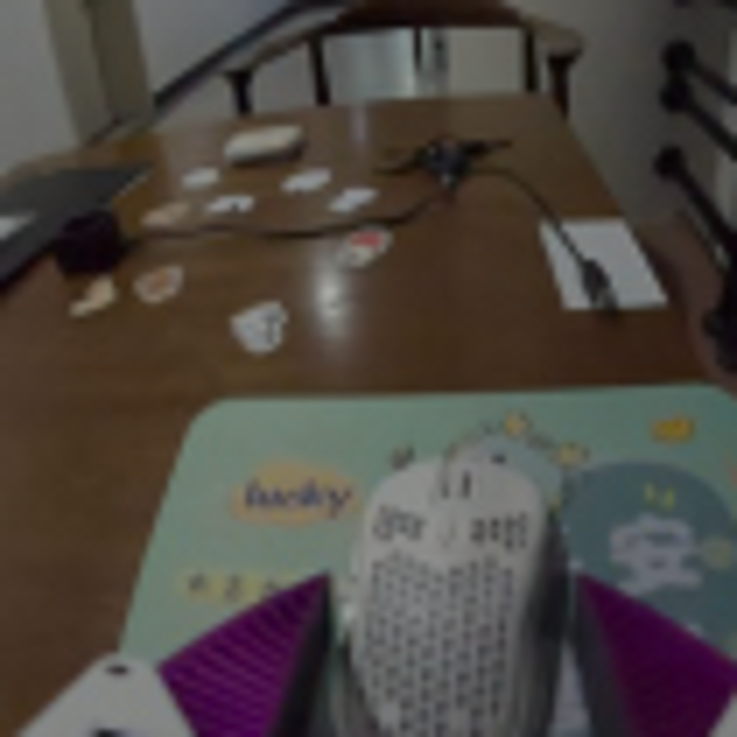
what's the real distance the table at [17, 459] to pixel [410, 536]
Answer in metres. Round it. 0.23 meters.
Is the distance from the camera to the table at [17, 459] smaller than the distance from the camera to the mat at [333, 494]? No.
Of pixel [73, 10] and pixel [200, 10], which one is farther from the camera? Pixel [200, 10].
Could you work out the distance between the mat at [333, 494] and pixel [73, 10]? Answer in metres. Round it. 3.80 meters.
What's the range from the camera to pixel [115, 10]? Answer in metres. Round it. 3.06 meters.
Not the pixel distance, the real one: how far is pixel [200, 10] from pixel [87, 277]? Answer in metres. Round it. 4.72 meters.
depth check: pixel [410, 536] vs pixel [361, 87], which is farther Pixel [361, 87].
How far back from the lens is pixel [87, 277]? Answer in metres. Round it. 0.43 meters.
